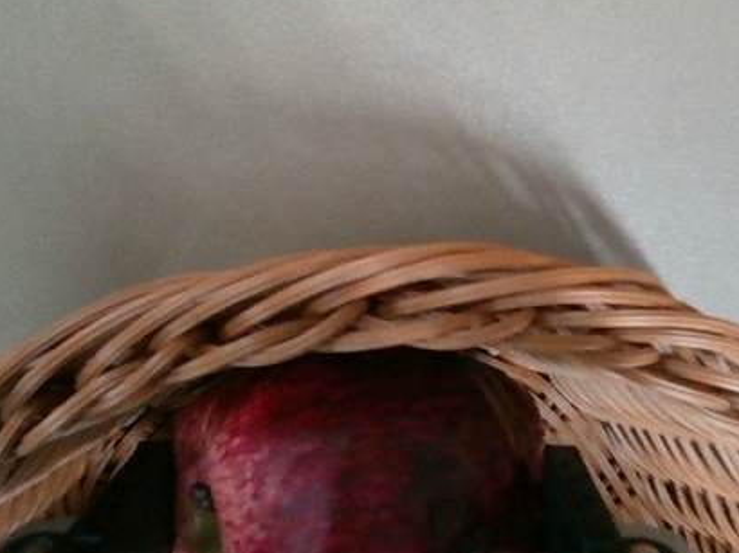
Seen from the camera, the woven basket at (364,299) lies at a depth of 115 millimeters.
In the real scene, the surface at (361,117) and the dark red apple at (354,501) are separated by 88 millimeters, point to point.
The camera is separated from the dark red apple at (354,501) by 123 millimeters.
